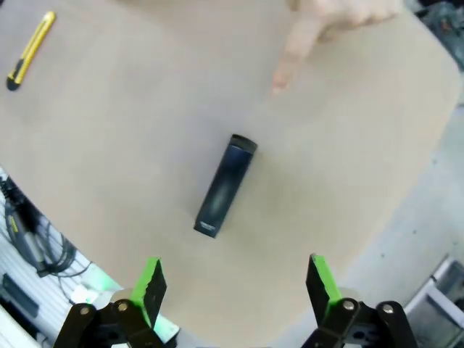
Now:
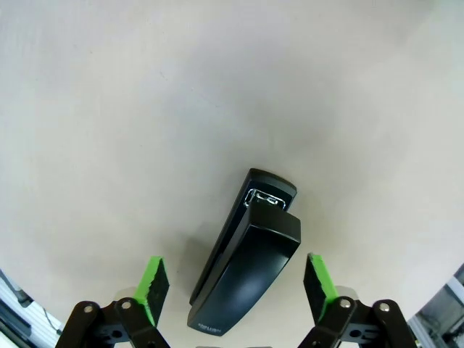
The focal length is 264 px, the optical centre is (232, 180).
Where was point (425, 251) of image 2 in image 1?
[352, 195]
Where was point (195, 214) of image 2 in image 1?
[202, 160]
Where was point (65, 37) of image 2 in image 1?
[134, 60]
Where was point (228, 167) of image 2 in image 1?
[221, 133]
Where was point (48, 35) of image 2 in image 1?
[122, 57]
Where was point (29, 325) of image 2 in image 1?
[37, 306]
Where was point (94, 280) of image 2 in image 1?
[129, 212]
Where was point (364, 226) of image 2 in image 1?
[301, 171]
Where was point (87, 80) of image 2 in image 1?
[147, 85]
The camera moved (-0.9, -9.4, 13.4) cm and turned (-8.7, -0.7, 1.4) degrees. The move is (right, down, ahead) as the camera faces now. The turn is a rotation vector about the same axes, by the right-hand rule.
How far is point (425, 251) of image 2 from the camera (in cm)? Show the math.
In image 1: (352, 195)
Lens distortion: too large to triangulate
Depth ≈ 17.8 cm
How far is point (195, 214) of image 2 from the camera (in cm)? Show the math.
In image 1: (202, 160)
Lens distortion: small
Without the rotation = (202, 160) rotated by (8.7, 0.7, -1.4) degrees = (204, 120)
Parallax in y = 120 − 214 = -94 px
Pixels from centre = 120 − 180 = -60 px
Depth = (focal length × move down − pixels from centre × move ahead) / parallax = (264 × (-9.4) − (-60) × 13.4) / (-94) = (-2481.6 − (-804)) / (-94) = -1677.6 / (-94) = 17.8 cm
